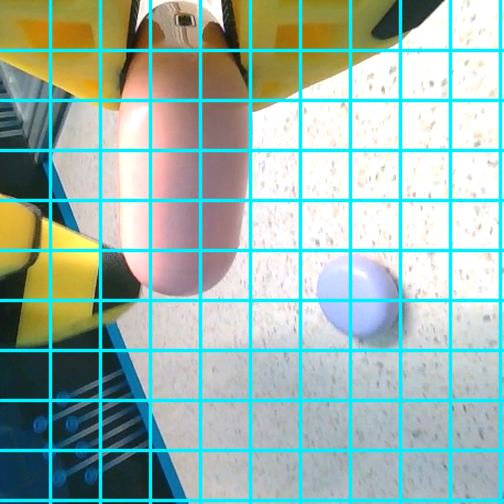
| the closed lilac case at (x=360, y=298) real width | 4.6 cm. |
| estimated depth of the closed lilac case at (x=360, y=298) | 24.0 cm. |
